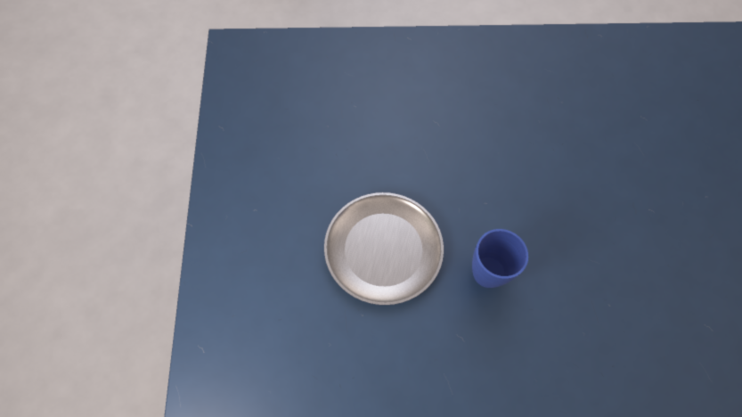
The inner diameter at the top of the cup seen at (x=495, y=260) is 6.7cm.
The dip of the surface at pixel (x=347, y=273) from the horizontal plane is 16°.
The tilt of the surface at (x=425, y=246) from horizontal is 13°.
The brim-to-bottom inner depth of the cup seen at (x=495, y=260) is 8.2cm.
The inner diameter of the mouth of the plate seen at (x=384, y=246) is 17.8cm.
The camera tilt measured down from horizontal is 65°.
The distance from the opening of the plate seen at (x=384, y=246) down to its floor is 1.3cm.
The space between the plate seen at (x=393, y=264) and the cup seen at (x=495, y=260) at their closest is 4.5cm.
